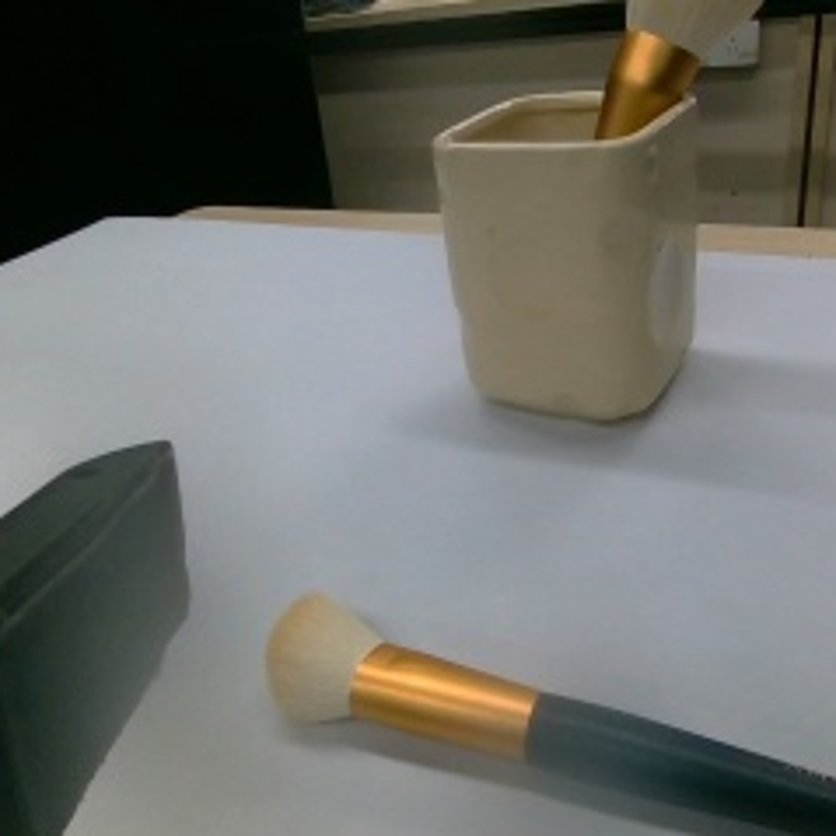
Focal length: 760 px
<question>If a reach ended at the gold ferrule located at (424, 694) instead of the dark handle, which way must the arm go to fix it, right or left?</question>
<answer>right</answer>
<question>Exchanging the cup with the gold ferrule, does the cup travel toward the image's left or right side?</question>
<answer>left</answer>
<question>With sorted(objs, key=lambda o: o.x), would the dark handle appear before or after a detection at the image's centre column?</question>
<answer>after</answer>
